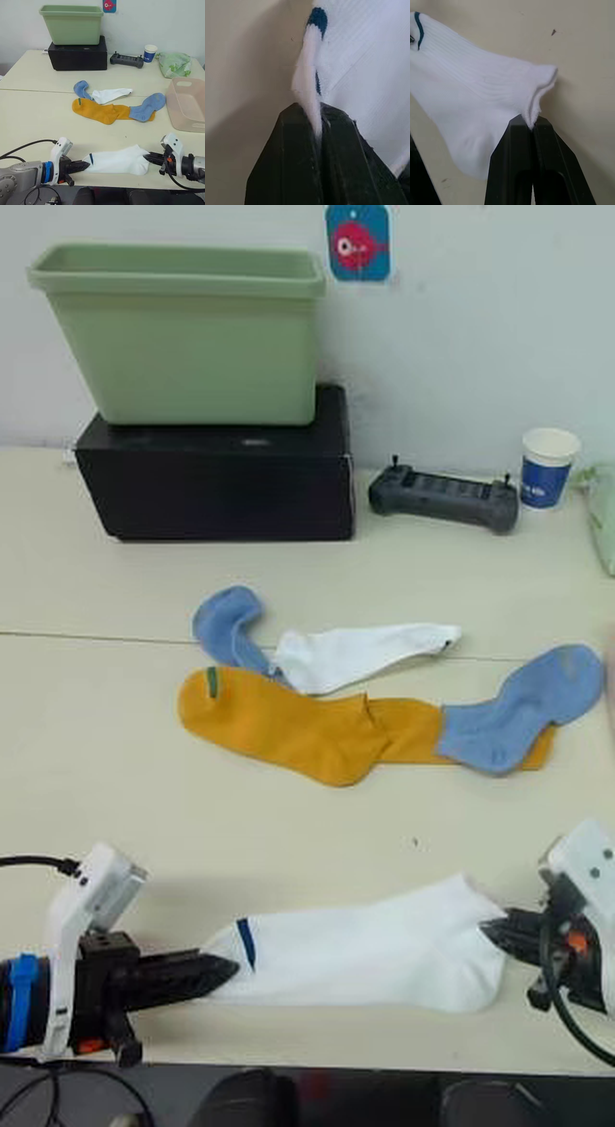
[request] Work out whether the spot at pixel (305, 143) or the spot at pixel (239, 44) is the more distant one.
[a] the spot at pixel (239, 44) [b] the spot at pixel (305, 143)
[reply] a
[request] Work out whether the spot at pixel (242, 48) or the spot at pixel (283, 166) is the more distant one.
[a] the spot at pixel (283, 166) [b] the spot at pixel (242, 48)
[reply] b
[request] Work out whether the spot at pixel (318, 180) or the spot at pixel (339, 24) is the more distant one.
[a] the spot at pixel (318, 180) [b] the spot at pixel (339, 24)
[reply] b
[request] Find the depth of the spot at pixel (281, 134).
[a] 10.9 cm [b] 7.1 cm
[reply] b
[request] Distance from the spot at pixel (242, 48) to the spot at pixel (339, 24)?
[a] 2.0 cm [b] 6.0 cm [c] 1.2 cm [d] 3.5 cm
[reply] d
